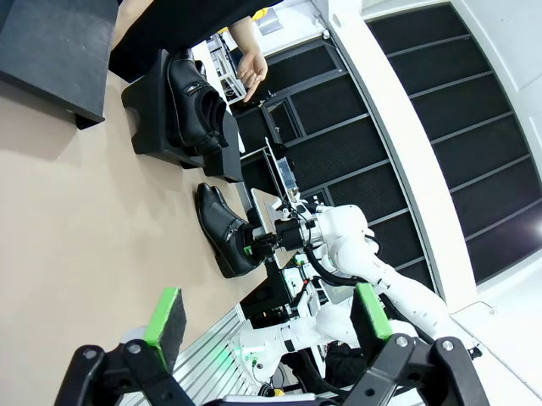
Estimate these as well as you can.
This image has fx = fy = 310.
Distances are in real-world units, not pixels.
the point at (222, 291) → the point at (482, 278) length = 478.3 cm
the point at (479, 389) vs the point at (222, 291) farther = the point at (222, 291)
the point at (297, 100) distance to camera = 513.2 cm
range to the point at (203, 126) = 60.7 cm
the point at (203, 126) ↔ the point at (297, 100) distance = 487.6 cm
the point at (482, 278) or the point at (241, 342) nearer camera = the point at (241, 342)
